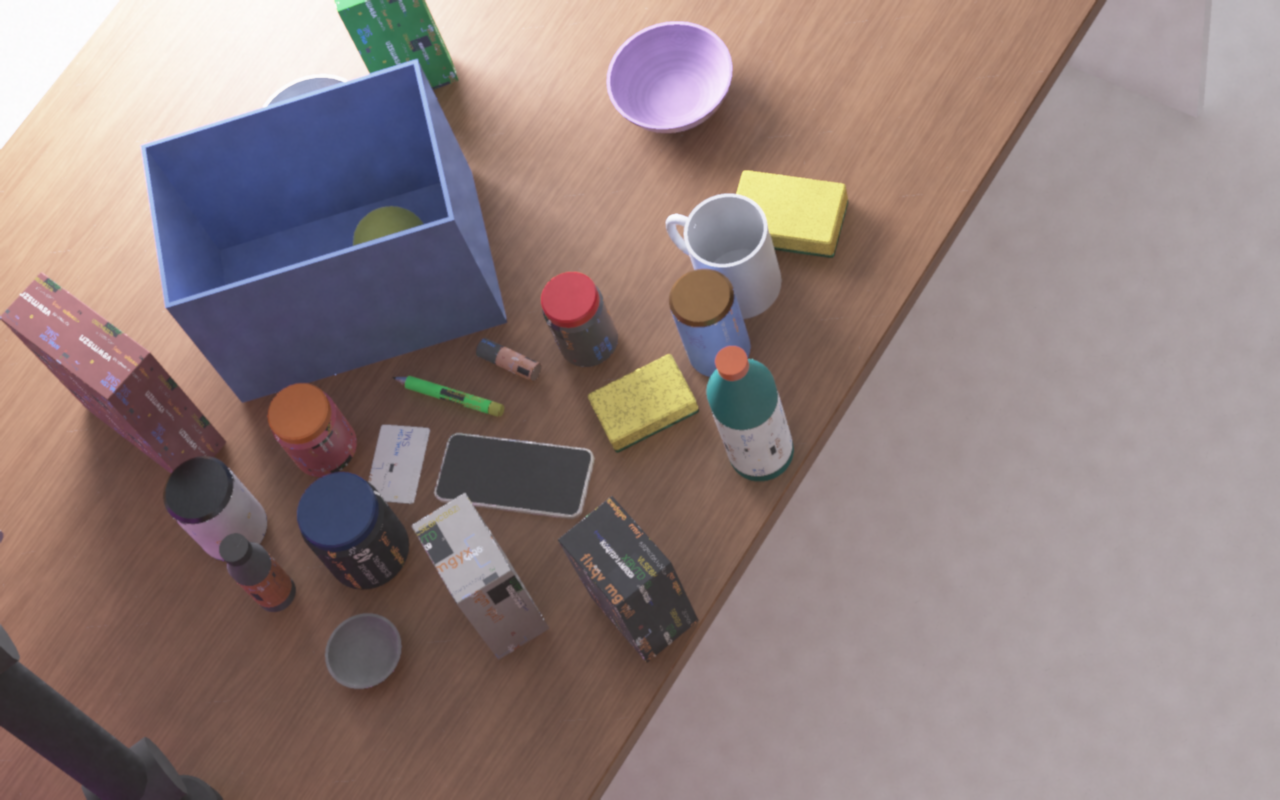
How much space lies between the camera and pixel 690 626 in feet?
7.072

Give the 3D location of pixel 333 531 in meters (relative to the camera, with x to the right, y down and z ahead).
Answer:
(-0.299, 0.128, 2.146)

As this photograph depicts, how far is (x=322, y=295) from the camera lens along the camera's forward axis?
7.268 ft

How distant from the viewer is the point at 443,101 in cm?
248.6

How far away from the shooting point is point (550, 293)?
7.315 feet

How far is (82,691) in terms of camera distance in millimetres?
2251

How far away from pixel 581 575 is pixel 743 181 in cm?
49.0

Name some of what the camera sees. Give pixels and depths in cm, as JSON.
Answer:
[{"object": "bowl", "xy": [363, 651], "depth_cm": 220.7}]

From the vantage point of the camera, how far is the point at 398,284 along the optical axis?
2.230m

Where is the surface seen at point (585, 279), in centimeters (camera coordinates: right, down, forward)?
(-5.5, -12.2, 222.9)

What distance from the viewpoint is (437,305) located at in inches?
89.87

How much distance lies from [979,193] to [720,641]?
74.7cm

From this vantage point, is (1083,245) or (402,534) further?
(1083,245)

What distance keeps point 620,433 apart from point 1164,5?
1046 millimetres

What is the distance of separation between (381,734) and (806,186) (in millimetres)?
717

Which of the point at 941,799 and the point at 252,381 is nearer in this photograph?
the point at 252,381

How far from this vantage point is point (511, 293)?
7.744 ft

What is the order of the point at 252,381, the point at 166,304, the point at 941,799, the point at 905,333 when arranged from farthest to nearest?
the point at 905,333, the point at 941,799, the point at 252,381, the point at 166,304
